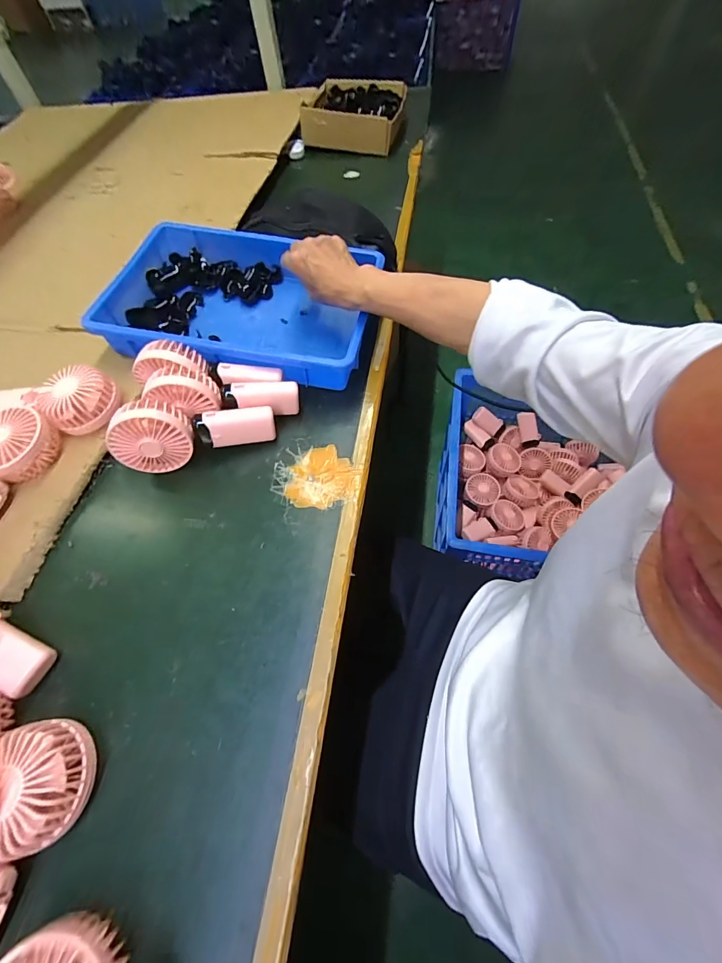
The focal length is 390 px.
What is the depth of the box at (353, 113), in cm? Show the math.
Opposite edges: (299, 118), (403, 118)
Actual size ~ 23.5 cm
Size in the image = 403 - 299 = 104 px
Depth = focal length * actual size / size in the image = 390 * 23.5 / 104 = 88.1 cm
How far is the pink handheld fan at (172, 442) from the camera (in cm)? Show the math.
Opposite edges: (106, 430), (275, 440)
Actual size ~ 20.2 cm
Size in the image = sqrt((275 - 106)**2 + (440 - 430)**2) = 169 px
Depth = focal length * actual size / size in the image = 390 * 20.2 / 169 = 46.6 cm
